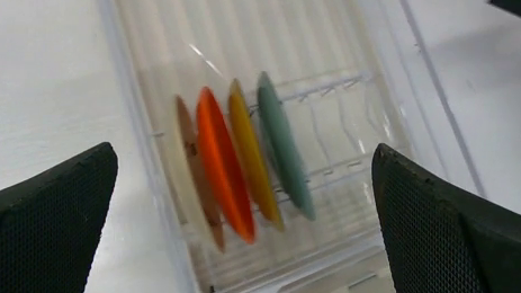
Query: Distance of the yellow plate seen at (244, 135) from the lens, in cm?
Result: 36.2 cm, roughly.
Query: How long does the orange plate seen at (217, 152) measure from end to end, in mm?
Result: My estimate is 128 mm.
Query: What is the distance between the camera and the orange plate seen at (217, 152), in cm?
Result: Roughly 34.4 cm from the viewpoint.
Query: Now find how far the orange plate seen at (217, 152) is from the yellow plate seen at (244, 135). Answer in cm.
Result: About 2.9 cm apart.
